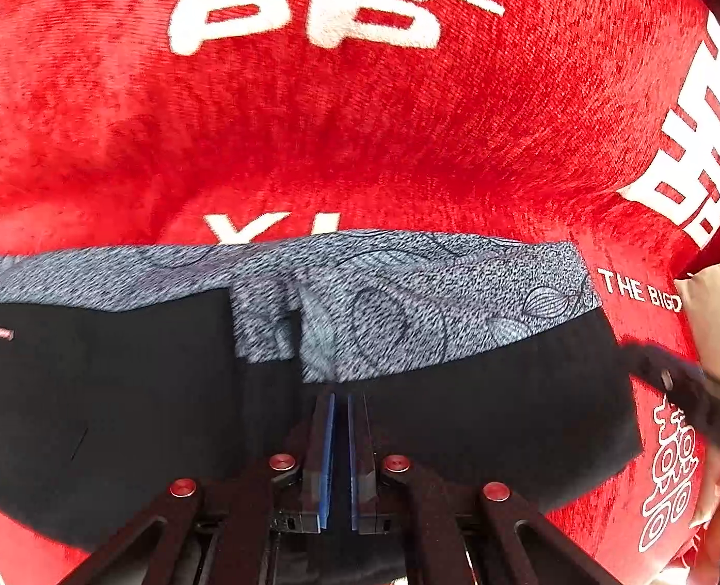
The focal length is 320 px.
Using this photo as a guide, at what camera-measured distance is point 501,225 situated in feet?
0.825

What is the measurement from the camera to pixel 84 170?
0.189 metres

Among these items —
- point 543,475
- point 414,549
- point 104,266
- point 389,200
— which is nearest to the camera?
point 414,549

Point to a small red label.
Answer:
[3, 332]

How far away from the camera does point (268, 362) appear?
0.509 ft

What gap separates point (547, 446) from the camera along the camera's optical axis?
0.129 meters

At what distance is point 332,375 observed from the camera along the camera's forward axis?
150 millimetres

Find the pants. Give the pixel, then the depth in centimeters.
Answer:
(495, 420), 13.9 centimeters

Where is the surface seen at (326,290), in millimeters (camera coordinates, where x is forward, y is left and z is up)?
(171, 18, 1)

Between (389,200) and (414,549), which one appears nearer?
(414,549)

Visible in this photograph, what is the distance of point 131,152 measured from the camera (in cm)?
18.7

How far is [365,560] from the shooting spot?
10.0 cm

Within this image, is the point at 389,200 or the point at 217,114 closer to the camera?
the point at 217,114

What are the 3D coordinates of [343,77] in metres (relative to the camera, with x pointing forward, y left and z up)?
(0.160, 0.008, 0.129)

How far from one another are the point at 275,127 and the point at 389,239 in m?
0.109

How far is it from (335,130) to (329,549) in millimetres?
238

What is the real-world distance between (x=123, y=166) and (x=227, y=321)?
179 millimetres

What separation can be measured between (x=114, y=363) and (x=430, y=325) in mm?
190

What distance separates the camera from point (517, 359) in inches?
6.16
